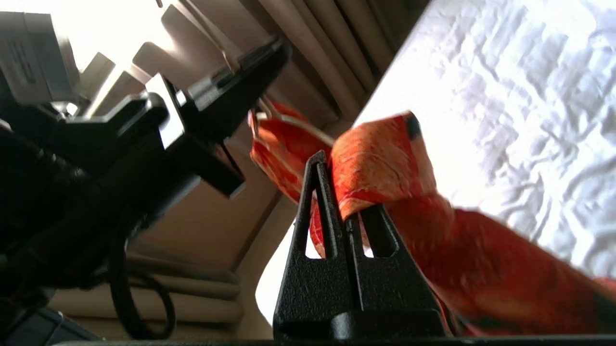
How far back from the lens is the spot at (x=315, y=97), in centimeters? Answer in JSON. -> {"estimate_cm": 195.5}
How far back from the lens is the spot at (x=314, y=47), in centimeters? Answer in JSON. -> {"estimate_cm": 157.0}
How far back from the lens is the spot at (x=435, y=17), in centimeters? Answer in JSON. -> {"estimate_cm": 105.6}
